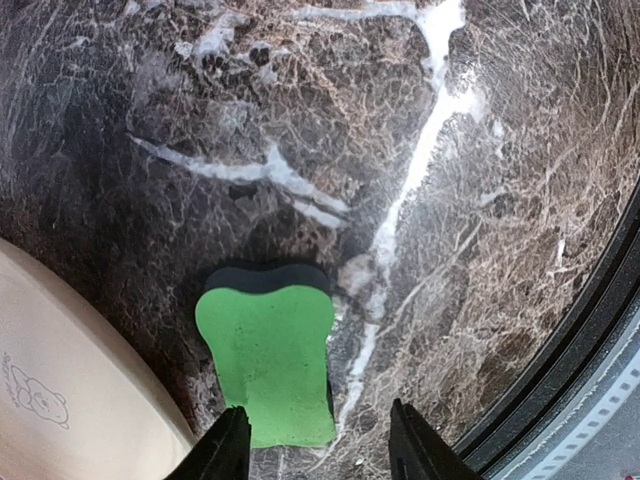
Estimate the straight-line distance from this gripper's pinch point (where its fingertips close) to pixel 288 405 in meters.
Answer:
0.014

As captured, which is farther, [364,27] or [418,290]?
[418,290]

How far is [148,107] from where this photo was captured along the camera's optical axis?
3.54 inches

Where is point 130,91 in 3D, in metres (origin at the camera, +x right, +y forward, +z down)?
(-0.055, 0.088, -0.046)

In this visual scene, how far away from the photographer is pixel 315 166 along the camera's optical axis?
98mm

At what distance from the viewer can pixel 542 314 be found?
119mm

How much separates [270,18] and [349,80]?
0.096 feet

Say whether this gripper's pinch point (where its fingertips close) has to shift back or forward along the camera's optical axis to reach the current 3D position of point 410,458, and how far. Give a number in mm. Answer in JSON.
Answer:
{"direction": "back", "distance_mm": 27}

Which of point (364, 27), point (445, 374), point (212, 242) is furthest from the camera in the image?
point (445, 374)

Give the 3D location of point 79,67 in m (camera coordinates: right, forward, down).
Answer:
(-0.075, 0.083, -0.056)

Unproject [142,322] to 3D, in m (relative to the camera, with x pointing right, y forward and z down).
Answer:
(-0.062, 0.114, 0.030)

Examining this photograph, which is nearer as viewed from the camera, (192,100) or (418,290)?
(192,100)

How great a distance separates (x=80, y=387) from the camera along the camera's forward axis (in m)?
0.120

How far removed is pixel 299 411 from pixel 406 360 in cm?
4.6

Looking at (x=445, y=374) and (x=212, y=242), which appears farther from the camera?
(x=445, y=374)

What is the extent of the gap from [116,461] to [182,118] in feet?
0.569

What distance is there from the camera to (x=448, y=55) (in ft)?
0.286

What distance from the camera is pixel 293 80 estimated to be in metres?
0.089

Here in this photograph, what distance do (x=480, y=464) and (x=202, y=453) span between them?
0.551 ft

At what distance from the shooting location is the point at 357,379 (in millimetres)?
124

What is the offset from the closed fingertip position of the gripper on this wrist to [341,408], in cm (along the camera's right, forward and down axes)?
(1.0, 3.7, 1.5)

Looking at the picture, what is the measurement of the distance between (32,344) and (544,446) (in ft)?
0.916

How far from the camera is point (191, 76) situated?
0.288 feet

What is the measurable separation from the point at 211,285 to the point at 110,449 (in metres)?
0.129

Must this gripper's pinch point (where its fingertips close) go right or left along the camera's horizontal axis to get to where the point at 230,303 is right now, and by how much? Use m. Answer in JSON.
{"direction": "left", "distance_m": 0.024}

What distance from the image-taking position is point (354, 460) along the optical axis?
0.143m

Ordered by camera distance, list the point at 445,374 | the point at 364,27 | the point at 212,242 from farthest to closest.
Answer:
the point at 445,374, the point at 212,242, the point at 364,27
